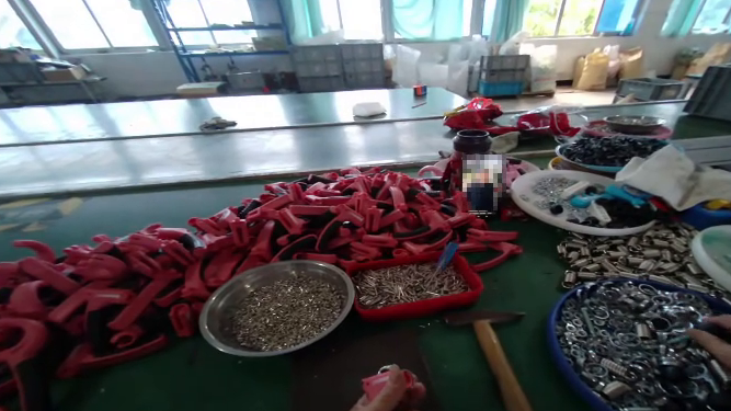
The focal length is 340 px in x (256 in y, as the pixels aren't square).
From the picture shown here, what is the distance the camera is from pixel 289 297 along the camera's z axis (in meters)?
0.49

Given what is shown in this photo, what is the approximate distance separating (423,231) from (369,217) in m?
0.10

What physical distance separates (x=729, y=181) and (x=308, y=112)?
6.10 metres

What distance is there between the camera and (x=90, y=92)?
5.39 meters

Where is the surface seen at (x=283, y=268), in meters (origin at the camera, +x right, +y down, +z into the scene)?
(-0.112, 0.118, 0.482)

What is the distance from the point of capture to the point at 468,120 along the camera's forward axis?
1274mm

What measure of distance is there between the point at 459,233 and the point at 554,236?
190mm

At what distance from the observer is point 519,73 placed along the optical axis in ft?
16.81

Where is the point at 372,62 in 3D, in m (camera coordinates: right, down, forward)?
(0.141, -2.714, 5.240)

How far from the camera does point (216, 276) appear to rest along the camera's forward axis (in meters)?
0.50

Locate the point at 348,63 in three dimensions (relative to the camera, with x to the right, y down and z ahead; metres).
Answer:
(-0.203, -2.630, 5.165)

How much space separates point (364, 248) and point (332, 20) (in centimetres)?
554.3

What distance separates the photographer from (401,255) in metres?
0.52

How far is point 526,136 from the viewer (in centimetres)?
112.6

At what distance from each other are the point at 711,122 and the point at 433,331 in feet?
5.93

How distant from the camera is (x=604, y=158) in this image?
73.1 centimetres

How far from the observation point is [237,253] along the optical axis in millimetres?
563

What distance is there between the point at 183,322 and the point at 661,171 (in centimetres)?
85.7
